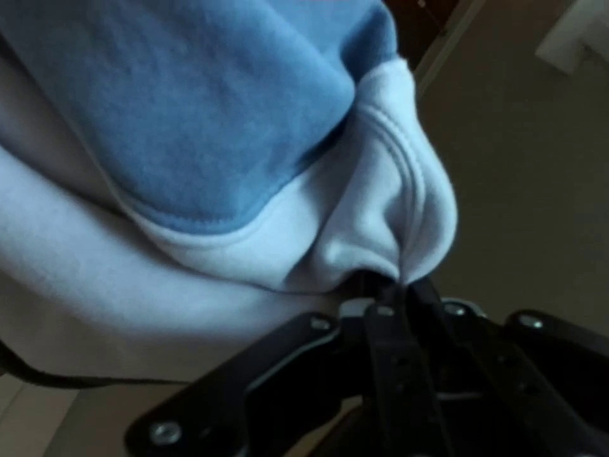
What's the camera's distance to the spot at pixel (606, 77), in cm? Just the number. 43.5
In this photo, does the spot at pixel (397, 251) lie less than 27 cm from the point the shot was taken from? Yes.
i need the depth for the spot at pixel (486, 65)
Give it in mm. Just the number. 683
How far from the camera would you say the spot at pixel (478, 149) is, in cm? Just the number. 59.4
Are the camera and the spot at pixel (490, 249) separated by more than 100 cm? No.
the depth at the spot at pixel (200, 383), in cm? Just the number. 9.9
